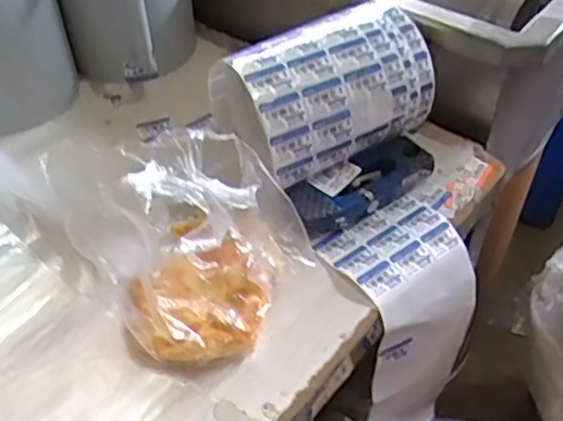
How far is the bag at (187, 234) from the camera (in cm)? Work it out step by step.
Opposite edges: (70, 240), (308, 240)
True size ≈ 15.3 cm
Size in the image = 308 - 70 = 238 px
Focal length ≈ 670 px
Distance = focal length · true size / size in the image = 670 · 15.3 / 238 = 43.1 cm
